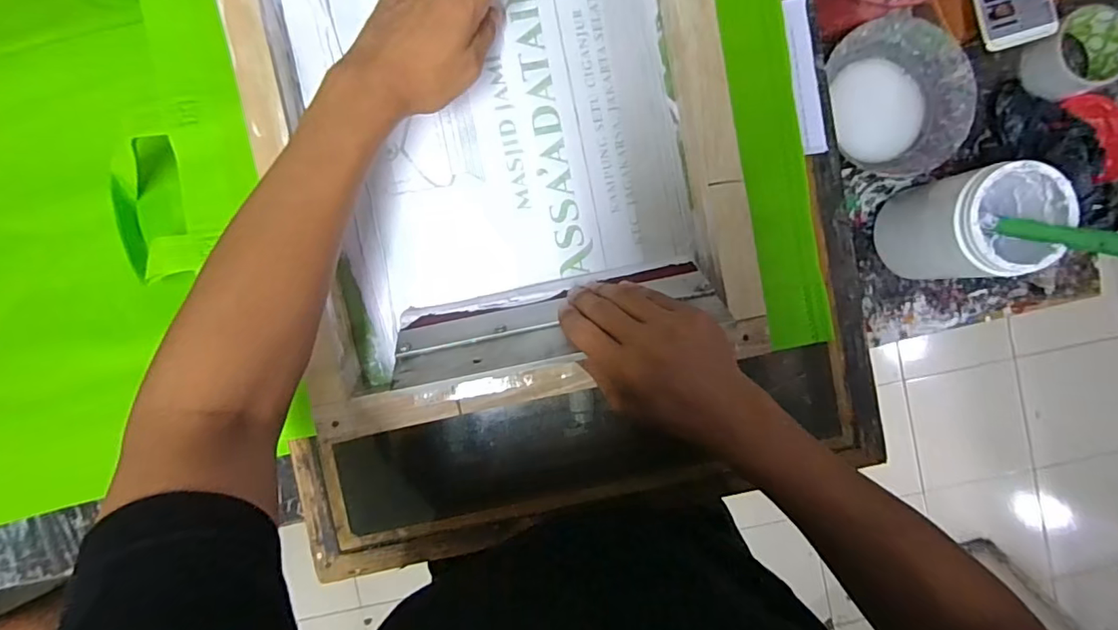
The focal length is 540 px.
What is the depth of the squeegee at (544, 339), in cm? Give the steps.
Edges: (396, 360), (714, 292)
Real size ≈ 24.9 cm
Size in the image = √((714 - 396)² + (360 - 292)²) = 325 px
Depth = focal length × real size / size in the image = 540 × 24.9 / 325 = 41.4 cm
